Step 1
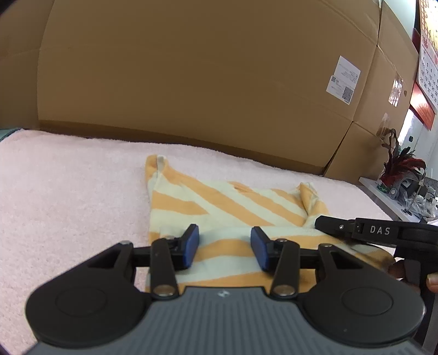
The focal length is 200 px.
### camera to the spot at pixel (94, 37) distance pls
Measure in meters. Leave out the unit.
0.219

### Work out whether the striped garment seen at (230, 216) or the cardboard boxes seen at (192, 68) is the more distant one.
cardboard boxes

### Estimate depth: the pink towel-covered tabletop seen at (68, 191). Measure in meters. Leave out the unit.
0.178

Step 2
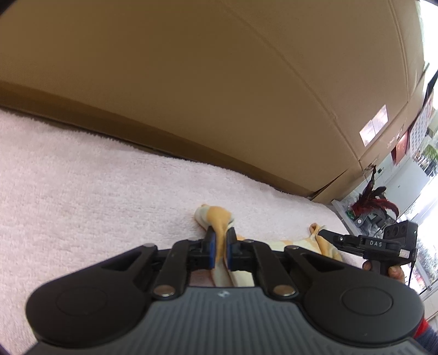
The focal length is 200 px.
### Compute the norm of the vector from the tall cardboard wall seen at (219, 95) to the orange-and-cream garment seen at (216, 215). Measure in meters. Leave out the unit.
0.125

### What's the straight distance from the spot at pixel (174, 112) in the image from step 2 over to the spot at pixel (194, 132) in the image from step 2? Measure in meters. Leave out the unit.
0.036

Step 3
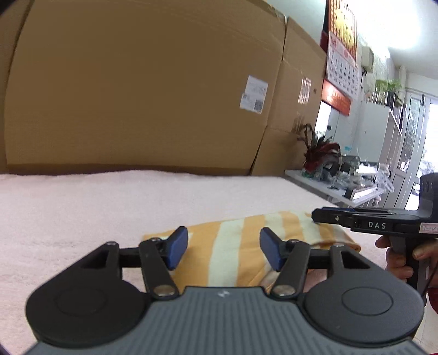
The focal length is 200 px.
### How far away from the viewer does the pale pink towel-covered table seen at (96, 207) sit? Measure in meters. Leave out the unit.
0.254

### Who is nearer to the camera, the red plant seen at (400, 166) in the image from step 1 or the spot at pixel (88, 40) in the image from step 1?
spot at pixel (88, 40) in the image from step 1

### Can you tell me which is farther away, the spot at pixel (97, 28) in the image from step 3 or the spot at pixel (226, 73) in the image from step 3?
spot at pixel (226, 73) in the image from step 3

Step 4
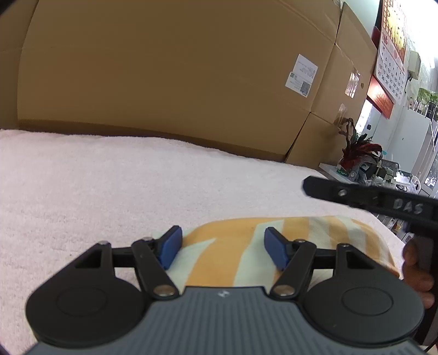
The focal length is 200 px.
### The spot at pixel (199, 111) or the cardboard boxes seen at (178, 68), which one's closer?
cardboard boxes seen at (178, 68)

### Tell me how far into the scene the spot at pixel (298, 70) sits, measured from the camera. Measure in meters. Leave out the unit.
0.398

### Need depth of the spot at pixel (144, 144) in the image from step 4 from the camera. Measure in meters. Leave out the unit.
0.325

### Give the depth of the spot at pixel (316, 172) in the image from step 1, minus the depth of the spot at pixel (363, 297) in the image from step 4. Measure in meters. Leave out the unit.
0.420

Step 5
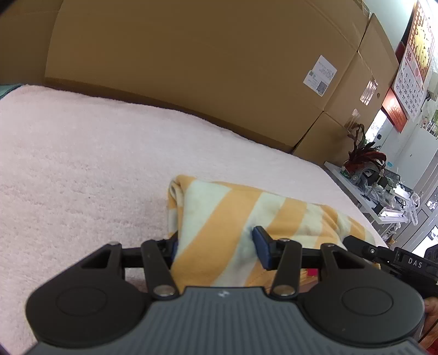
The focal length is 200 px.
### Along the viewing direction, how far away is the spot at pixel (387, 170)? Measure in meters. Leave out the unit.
0.498

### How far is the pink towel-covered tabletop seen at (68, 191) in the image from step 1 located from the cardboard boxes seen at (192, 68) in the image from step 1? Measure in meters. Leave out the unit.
0.255

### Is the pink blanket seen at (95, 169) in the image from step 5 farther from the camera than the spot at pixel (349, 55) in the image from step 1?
No

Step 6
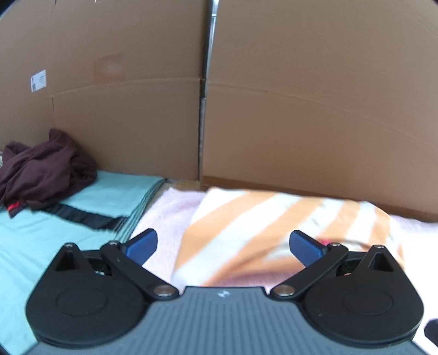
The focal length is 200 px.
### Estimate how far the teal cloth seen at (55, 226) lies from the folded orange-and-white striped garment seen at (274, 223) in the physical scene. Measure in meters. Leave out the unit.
0.294

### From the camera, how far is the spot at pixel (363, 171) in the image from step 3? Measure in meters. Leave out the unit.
0.610

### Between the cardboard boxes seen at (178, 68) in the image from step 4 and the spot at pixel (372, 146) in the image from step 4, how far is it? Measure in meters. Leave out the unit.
0.569

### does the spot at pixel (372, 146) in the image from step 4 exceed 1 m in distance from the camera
No

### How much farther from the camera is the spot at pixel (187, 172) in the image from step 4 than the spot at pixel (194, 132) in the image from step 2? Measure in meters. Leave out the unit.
0.074

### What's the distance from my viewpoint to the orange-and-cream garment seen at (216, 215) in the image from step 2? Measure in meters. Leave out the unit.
0.146

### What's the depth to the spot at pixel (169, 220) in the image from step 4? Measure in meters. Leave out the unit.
0.199

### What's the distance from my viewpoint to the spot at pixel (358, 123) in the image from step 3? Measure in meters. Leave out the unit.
1.011

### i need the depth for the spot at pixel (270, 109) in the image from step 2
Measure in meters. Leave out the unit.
0.229

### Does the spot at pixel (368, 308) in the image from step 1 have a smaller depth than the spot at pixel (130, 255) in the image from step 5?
Yes

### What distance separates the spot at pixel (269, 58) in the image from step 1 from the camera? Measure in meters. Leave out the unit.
0.297

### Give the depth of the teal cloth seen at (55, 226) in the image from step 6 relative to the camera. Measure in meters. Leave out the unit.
0.213

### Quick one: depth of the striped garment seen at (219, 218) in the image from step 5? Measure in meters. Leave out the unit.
0.139

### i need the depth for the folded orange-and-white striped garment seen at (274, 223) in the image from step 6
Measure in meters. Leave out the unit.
0.200

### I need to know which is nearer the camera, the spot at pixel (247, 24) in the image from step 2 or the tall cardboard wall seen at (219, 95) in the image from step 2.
spot at pixel (247, 24) in the image from step 2

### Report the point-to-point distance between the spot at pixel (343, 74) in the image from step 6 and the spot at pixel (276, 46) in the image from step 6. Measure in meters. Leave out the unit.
0.098

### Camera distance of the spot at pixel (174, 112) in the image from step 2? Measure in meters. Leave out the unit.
0.198

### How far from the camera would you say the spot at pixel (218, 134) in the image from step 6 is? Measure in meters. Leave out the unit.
0.278

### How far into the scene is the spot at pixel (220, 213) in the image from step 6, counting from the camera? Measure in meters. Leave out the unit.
0.198

